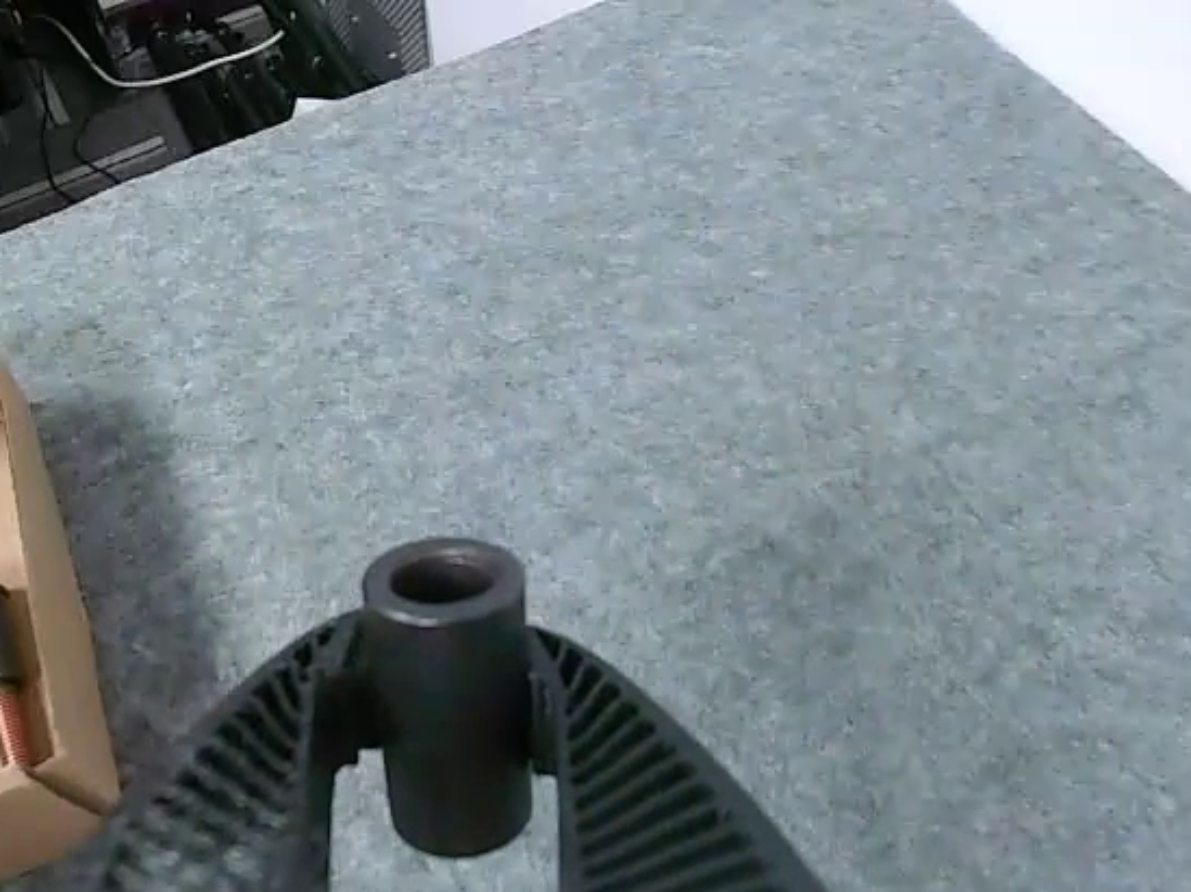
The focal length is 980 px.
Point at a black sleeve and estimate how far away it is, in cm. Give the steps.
Pixel: (447, 749)
Edge pixels: (437, 538), (459, 856)
Span in pixels = sqrt((459 - 437)^2 + (856 - 538)^2) = 319 px
Real span ≈ 4.3 cm
Depth = focal length * real span / span in pixels = 980 * 4.3 / 319 = 13.2 cm
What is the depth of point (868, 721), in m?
0.312
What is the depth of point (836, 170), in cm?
42.3
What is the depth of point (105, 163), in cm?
141.4
